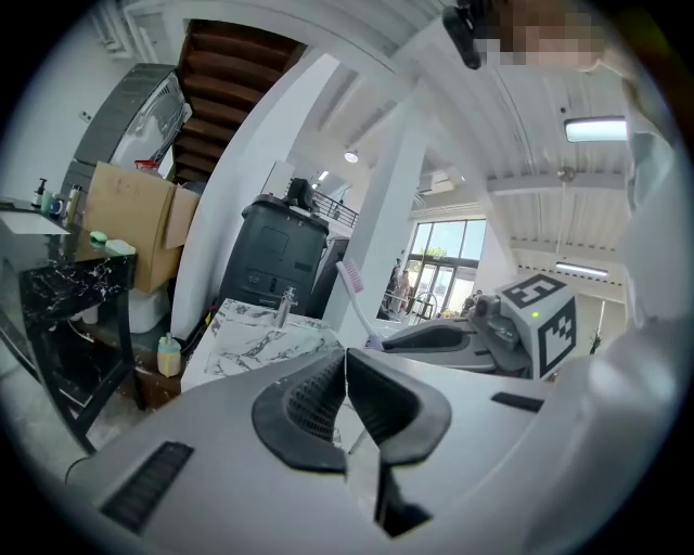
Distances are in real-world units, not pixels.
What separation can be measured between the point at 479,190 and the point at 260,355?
8.934 feet

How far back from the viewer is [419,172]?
91.3 cm

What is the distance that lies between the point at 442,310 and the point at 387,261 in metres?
5.691

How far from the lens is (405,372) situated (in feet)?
0.225

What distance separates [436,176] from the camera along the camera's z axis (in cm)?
477.8

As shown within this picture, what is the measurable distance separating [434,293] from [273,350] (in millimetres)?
6372

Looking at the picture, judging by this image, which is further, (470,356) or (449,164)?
(449,164)

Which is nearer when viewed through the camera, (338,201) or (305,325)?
(305,325)

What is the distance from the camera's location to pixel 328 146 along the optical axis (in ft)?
16.054

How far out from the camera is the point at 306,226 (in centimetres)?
97.5

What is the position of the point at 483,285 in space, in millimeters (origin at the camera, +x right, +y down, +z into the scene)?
(4340, 408, 4227)

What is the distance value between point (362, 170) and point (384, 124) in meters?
1.950

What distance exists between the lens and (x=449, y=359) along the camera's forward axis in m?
0.111

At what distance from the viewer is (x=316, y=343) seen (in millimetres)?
648

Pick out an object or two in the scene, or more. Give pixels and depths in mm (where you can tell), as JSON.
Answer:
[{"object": "toothbrush", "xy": [354, 304]}, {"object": "sink", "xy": [256, 335], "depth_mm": 532}, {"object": "cardboard box", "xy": [130, 221]}]

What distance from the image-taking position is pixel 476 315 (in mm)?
141

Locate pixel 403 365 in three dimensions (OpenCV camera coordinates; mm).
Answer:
(31, 48, 75)

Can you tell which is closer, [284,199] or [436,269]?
[284,199]
